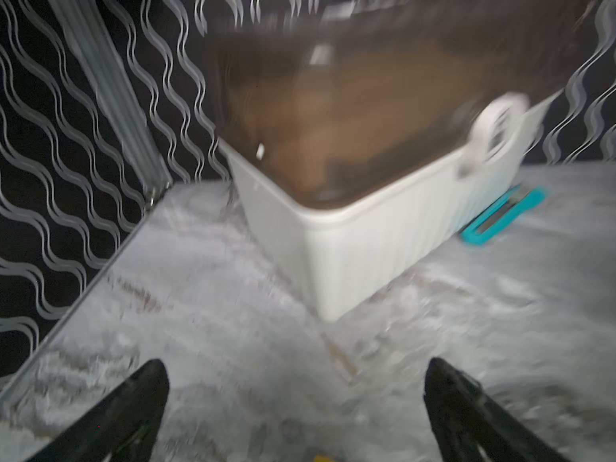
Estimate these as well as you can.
**Question:** Which direction, left or right, in the camera's frame, would you tell someone to slide the gripper so it sits level with the teal strip at (500, 215) side to side?
**Answer:** right

**Question:** Which vertical edge of the frame is not the closest one to the teal strip at (500, 215), right or left?
**Answer:** left

